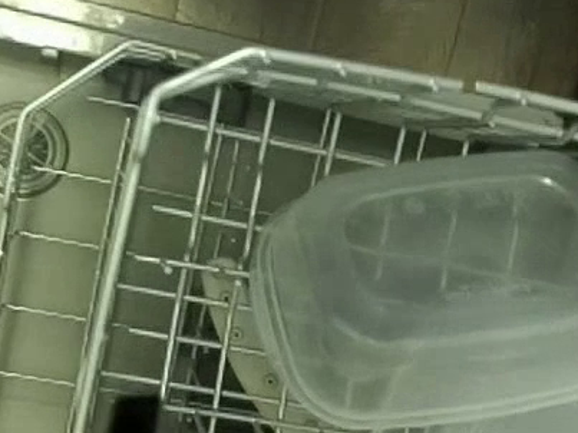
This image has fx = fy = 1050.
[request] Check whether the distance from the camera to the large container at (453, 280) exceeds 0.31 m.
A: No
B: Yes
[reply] B
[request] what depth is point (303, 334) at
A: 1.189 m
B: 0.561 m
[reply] B
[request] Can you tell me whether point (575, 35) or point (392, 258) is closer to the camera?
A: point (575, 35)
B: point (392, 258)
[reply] B
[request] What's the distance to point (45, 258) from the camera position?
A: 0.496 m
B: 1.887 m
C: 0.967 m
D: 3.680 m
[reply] C
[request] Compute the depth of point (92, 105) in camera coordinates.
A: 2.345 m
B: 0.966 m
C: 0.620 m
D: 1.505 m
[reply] B
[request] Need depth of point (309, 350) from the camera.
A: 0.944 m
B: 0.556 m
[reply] B
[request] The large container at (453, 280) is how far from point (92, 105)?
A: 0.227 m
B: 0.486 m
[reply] B
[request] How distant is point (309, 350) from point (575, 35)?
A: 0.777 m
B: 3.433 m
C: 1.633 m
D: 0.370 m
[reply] A
